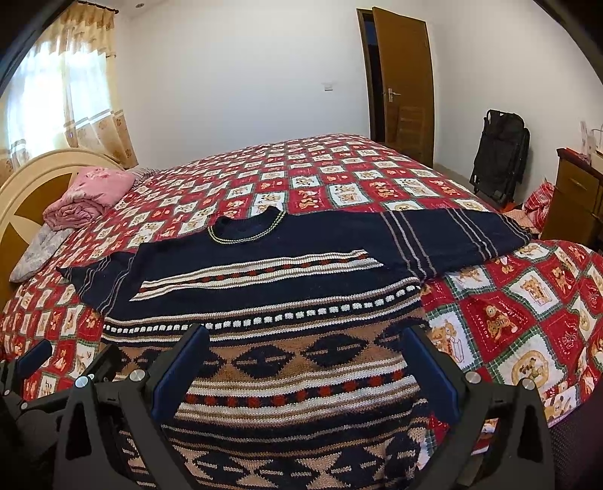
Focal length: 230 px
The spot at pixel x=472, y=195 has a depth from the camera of 19.1 in.
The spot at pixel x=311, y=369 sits 8.5 in from the camera.
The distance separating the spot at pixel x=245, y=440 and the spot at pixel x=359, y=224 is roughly 13.9 in.
